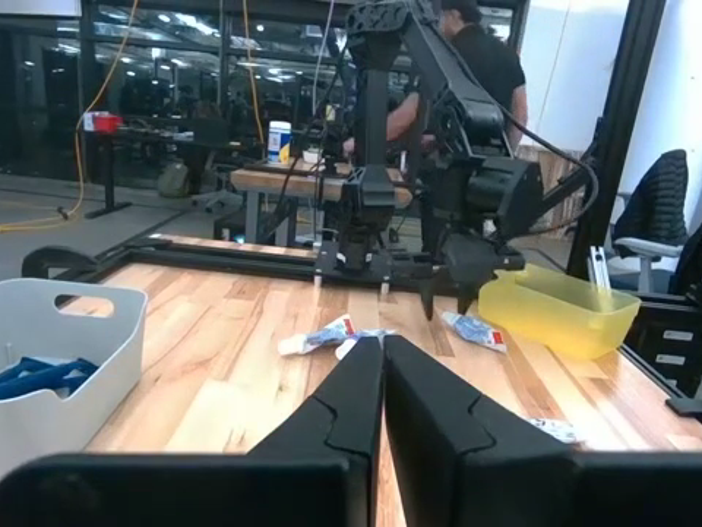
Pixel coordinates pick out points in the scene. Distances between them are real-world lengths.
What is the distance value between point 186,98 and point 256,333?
385.3 centimetres

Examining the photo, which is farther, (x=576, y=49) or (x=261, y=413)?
(x=576, y=49)

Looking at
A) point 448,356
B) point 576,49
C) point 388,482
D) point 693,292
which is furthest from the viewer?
point 576,49

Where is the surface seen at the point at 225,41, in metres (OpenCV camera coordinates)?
(-1.015, -1.795, 3.818)

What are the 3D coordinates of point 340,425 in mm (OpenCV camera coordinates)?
(-2, 22, 65)

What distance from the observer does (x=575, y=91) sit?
143.12 inches

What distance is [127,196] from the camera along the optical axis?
13.635 ft

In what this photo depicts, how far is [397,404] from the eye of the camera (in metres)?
0.088

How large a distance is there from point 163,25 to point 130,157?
1115mm

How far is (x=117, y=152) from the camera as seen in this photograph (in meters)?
4.041

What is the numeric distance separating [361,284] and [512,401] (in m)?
0.338

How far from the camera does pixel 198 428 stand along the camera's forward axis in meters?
0.394

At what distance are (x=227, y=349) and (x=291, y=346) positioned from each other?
0.072 m

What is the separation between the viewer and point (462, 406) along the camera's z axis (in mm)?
71

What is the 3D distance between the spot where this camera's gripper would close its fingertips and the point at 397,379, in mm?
22

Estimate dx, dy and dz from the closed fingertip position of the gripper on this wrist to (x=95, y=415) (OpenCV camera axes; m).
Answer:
(-0.205, 0.097, 0.249)

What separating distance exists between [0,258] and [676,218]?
3.722m

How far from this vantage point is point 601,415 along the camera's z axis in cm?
49.3

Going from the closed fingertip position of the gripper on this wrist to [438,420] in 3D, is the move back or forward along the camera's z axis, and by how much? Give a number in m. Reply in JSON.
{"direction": "back", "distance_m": 0.042}

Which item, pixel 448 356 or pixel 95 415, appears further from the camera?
pixel 448 356

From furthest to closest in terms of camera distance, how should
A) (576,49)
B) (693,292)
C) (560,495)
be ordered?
(576,49)
(693,292)
(560,495)

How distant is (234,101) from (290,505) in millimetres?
4227

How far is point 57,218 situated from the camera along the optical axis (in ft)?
11.839

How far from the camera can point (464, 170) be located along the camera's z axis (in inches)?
21.32

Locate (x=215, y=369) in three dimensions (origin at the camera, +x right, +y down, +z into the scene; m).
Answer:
(-0.140, 0.110, 0.485)

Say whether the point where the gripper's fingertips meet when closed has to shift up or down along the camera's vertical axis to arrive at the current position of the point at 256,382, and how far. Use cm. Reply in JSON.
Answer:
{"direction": "down", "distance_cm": 9.9}

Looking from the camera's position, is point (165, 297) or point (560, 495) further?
point (165, 297)
